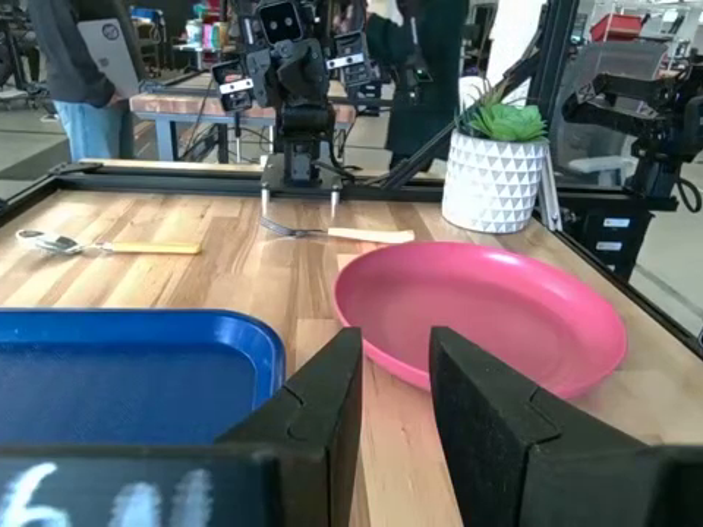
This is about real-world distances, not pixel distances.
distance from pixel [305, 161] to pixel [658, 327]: 51.0 cm.
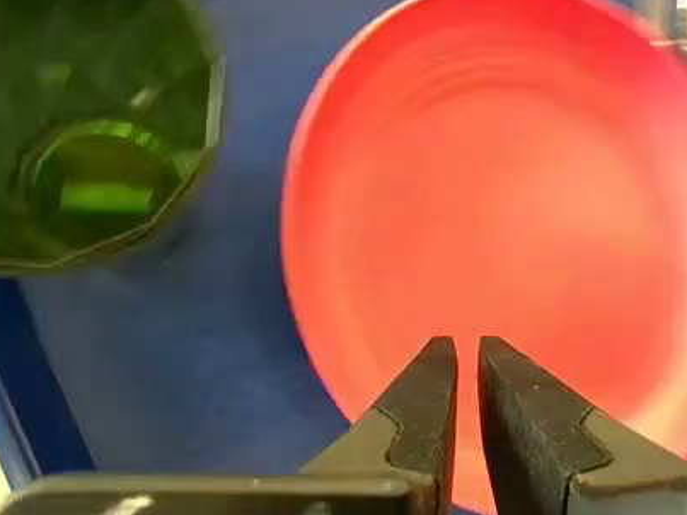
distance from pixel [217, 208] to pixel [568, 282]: 17.4 cm.
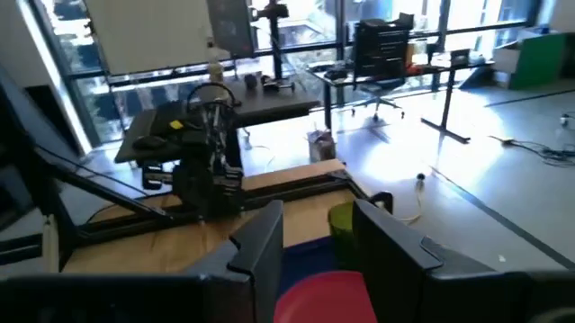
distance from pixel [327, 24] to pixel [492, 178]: 252.3 cm.
